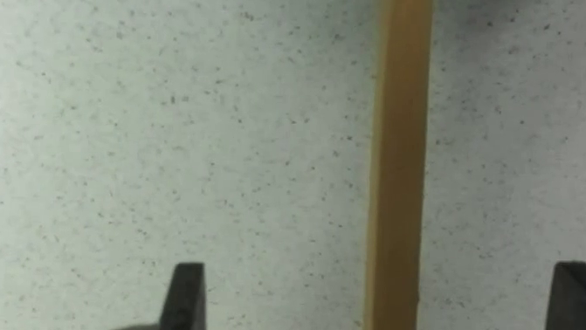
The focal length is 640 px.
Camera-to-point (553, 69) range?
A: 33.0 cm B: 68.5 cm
A
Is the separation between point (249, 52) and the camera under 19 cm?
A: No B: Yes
A
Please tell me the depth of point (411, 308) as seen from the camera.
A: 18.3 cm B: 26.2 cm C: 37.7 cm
A
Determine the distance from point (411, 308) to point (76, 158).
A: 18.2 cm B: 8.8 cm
A
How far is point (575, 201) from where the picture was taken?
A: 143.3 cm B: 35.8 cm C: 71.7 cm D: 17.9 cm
B
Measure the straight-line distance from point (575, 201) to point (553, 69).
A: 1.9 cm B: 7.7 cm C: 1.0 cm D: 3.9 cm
B
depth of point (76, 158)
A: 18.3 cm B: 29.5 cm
B
